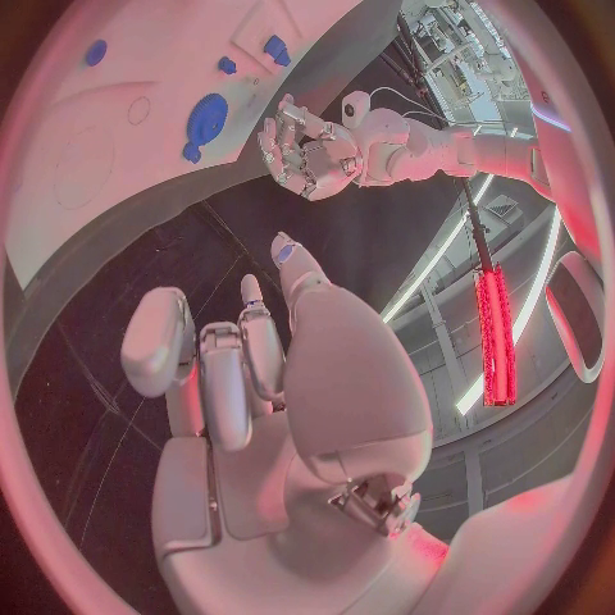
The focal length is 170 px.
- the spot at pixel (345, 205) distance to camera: 84.3 centimetres.
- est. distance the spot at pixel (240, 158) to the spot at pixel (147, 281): 54.2 centimetres.
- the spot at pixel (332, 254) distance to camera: 100.4 centimetres.
